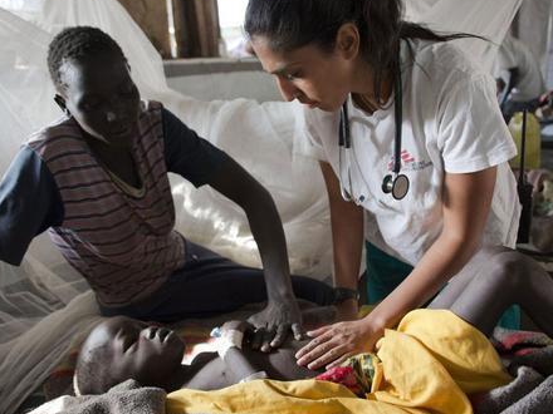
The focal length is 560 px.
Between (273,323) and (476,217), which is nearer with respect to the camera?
(476,217)

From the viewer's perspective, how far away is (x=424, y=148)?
1.26 metres

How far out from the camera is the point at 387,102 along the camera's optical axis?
1270 mm

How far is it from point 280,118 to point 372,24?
153cm

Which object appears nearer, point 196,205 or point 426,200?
point 426,200

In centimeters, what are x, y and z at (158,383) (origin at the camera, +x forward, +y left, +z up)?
(131, 28, -41)

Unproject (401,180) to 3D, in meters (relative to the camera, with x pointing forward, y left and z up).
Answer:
(1.30, -0.29, 0.06)

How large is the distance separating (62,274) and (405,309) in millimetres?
1348

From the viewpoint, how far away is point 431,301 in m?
1.40

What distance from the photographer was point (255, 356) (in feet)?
4.28

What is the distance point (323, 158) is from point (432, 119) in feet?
1.25

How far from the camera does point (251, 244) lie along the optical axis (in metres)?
2.28

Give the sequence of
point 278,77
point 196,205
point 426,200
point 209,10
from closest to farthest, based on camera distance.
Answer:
point 278,77, point 426,200, point 196,205, point 209,10

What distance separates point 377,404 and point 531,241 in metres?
1.72

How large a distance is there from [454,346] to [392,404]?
16cm

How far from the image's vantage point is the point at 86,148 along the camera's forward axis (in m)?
1.40

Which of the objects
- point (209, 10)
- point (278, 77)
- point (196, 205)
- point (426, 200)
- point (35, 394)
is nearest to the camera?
point (278, 77)

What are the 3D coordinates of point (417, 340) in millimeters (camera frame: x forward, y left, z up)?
(1115, -286, -270)

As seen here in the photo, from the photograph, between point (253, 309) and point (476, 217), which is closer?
point (476, 217)

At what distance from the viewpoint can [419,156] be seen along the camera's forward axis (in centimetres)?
126

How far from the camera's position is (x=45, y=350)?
1.69m

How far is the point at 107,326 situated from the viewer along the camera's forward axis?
1.32 m

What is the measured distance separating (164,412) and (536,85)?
18.0ft
